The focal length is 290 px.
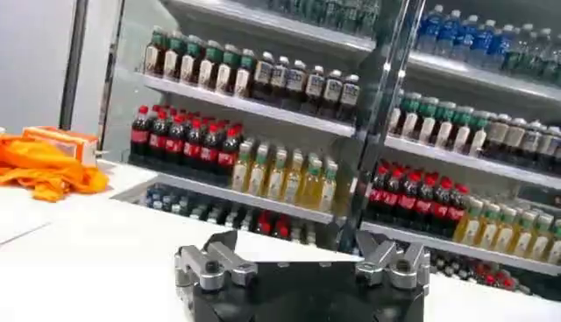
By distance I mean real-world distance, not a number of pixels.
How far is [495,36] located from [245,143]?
1100 mm

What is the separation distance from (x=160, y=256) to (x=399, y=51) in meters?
1.00

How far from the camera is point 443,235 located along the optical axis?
3.992 feet

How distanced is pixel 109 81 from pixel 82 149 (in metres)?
0.42

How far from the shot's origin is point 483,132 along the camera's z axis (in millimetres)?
1174

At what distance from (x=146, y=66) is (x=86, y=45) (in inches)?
36.38

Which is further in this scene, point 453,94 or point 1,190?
point 453,94

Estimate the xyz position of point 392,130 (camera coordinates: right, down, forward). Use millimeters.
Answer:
(457, -140, 1191)

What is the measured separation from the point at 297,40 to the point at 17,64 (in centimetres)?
168.5

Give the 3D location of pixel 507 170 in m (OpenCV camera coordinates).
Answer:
(0.919, 0.022, 1.168)

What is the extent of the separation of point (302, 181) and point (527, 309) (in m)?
0.76

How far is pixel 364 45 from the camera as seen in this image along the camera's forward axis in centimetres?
116.8

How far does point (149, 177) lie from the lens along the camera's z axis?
33.92 inches

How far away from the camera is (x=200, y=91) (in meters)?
1.13

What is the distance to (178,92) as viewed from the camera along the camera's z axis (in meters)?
1.13

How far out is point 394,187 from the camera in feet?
3.90

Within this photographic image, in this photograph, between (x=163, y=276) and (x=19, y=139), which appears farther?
(x=19, y=139)

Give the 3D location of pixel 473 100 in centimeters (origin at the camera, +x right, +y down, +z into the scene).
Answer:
(94.3, -31.7, 140.6)

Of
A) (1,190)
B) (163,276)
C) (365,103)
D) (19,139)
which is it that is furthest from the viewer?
(365,103)

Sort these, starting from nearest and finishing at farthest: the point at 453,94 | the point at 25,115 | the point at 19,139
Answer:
the point at 19,139 → the point at 453,94 → the point at 25,115

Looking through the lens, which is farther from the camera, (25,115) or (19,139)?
(25,115)

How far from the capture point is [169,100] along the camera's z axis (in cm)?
143.6

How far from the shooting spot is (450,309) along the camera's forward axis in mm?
541
